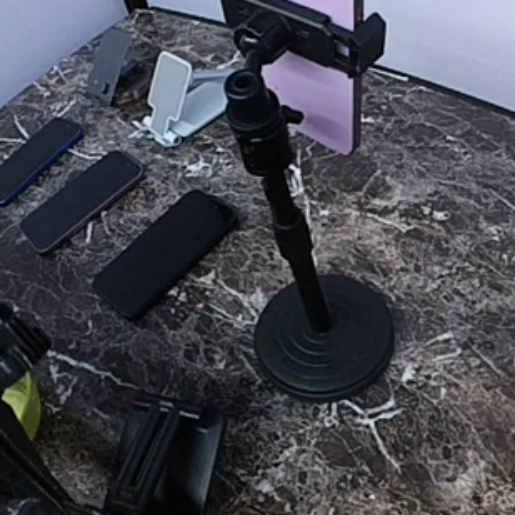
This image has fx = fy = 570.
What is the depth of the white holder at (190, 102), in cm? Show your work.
Real span ≈ 8.8 cm
Opposite edges: (174, 145), (195, 71)
Apparent span = √((195 − 174)² + (145 − 71)²) = 77 px
Distance from the camera = focal length × real span ÷ apparent span = 570 × 8.8 ÷ 77 = 65.1 cm
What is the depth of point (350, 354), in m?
0.429
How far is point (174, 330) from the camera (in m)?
0.484
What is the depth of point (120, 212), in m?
0.587
